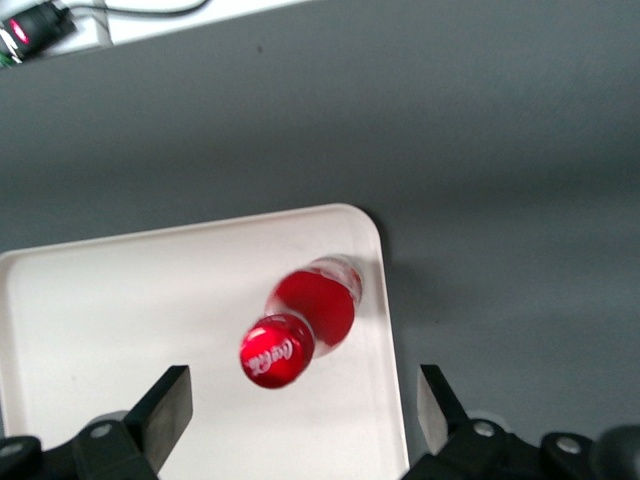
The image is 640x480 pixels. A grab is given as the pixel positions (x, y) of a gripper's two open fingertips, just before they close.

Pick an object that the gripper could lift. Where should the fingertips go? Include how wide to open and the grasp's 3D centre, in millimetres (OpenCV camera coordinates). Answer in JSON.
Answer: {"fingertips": [[245, 304], [328, 371]], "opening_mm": 53, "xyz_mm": [-19, 48, 189]}

